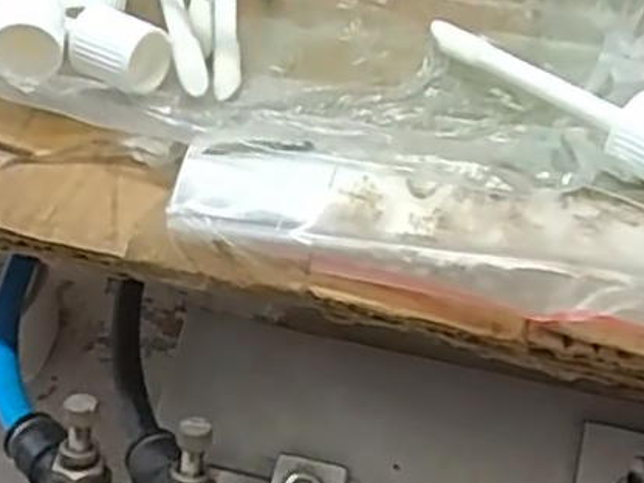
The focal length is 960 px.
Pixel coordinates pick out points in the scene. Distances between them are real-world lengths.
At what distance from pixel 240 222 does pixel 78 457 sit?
65 millimetres

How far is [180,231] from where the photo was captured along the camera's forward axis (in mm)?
217

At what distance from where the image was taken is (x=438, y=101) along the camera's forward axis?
24.6cm

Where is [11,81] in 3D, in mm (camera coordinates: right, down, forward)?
(-76, -39, 238)

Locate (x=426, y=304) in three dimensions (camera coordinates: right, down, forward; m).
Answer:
(0.023, 0.014, 0.208)

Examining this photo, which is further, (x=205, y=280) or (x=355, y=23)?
(x=355, y=23)

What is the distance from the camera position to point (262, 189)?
21.8 cm

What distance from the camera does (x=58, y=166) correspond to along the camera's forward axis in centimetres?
24.3

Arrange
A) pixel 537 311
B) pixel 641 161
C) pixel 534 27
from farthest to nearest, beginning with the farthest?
pixel 534 27
pixel 641 161
pixel 537 311

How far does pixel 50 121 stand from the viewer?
25.5cm

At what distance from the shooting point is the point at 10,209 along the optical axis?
0.232m

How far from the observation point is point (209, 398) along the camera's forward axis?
289mm

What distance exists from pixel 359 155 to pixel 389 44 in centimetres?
6.1

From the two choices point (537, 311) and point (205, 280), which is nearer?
point (537, 311)

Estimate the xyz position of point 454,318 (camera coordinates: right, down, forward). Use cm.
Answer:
(2.9, 1.7, 20.6)

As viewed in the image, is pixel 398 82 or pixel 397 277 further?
pixel 398 82

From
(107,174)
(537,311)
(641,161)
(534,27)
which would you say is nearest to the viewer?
(537,311)

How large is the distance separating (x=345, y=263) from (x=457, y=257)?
0.96 inches

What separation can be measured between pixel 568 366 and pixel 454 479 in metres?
0.085

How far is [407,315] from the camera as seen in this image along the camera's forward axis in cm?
20.8

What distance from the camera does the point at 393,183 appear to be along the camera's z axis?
0.213 metres

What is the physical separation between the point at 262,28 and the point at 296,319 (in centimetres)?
10.1

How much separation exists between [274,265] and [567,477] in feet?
0.383
